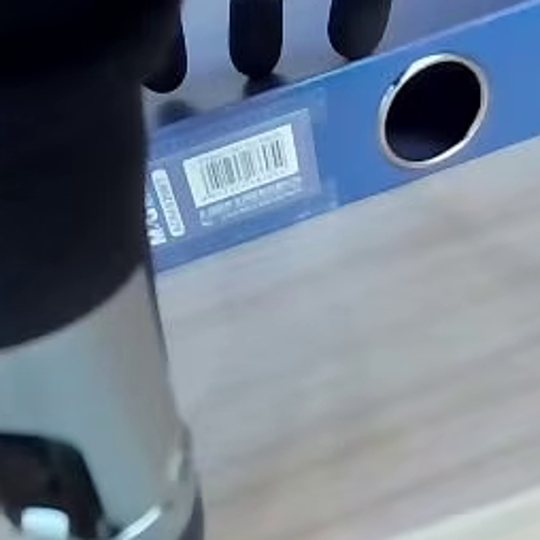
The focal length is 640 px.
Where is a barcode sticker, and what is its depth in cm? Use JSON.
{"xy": [258, 160], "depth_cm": 15.1}
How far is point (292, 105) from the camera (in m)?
0.15
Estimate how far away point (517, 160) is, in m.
0.15
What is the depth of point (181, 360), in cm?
12.2
